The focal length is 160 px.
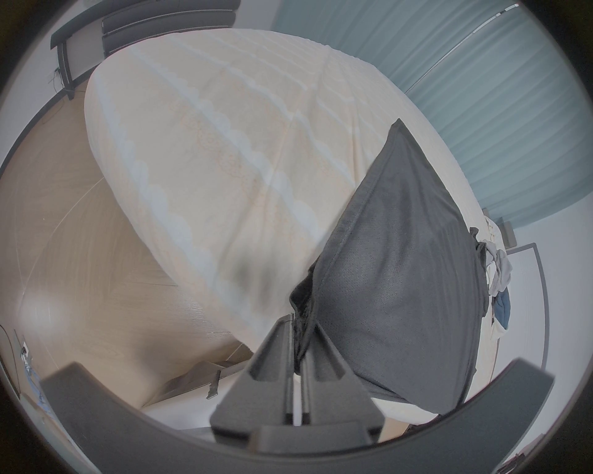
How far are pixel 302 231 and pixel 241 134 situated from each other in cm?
9.2

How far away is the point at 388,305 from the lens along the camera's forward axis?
12.6cm

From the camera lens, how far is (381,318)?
121 mm

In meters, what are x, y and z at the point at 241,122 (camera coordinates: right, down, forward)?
(-0.046, -0.097, 0.115)

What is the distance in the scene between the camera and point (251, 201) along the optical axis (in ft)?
0.333

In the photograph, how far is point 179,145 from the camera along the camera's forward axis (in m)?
0.090

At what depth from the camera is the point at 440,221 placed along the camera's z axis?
0.207m

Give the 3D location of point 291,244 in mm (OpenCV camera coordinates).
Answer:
(-3, 5, 105)

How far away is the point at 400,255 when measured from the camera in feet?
0.469

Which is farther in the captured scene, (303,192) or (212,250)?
(303,192)

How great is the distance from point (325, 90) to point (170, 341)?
63.6cm

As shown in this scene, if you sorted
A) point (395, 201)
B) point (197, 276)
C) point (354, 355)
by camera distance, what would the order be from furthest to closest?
point (395, 201)
point (354, 355)
point (197, 276)

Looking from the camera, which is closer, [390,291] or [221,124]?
[221,124]

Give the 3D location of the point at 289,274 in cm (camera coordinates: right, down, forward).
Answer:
(-0.4, 2.4, 10.0)

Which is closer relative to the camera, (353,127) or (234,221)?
(234,221)

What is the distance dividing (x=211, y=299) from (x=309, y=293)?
62 mm

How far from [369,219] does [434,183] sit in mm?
257

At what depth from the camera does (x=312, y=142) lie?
14.1cm

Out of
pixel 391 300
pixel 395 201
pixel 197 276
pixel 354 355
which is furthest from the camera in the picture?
pixel 395 201

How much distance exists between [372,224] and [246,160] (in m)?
0.118

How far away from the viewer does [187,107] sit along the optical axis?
98 mm

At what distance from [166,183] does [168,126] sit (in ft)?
0.179

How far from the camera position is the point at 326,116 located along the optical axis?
16.4 centimetres
